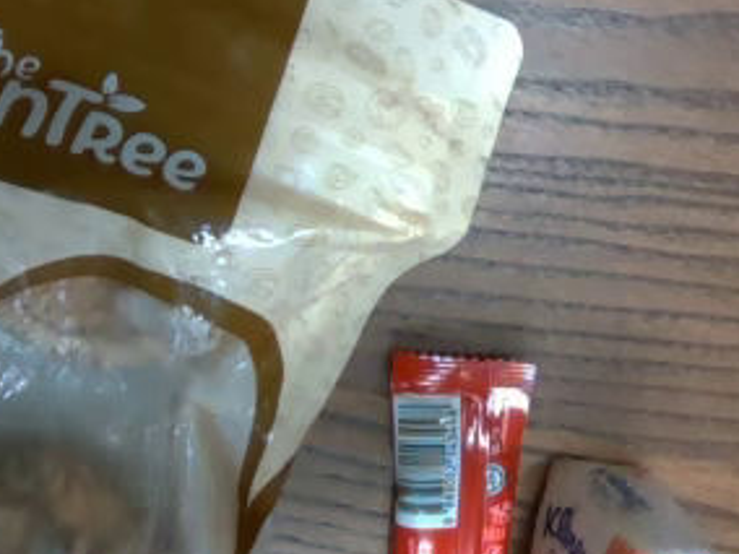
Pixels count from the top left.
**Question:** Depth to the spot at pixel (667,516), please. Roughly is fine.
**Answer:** 18 cm, roughly.

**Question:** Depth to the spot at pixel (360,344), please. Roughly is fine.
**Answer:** 20 cm, roughly.

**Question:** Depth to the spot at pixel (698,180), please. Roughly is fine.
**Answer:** 20 cm, roughly.

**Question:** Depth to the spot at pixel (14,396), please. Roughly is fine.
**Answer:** 17 cm, roughly.

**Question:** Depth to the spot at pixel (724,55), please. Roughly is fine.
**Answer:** 20 cm, roughly.

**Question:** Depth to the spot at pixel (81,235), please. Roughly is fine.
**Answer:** 16 cm, roughly.

